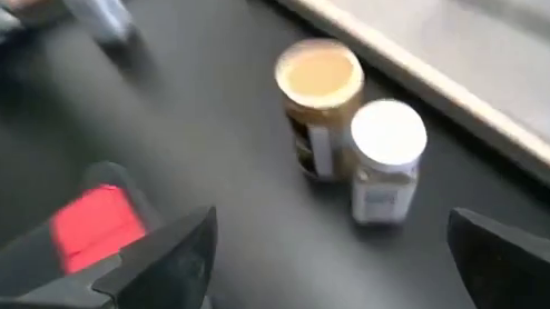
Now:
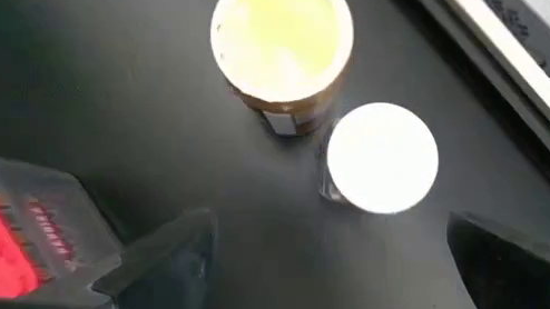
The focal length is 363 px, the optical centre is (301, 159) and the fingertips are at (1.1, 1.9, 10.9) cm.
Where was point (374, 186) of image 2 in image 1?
[384, 145]
